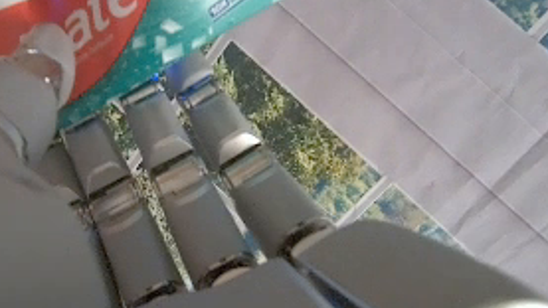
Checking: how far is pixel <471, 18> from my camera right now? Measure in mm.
445

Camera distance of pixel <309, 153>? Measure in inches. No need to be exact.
18

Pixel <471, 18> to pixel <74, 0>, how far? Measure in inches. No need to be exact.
16

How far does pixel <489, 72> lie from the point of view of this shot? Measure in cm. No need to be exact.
45

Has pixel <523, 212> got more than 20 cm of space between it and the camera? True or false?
True

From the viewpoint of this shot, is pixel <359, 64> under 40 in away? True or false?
True

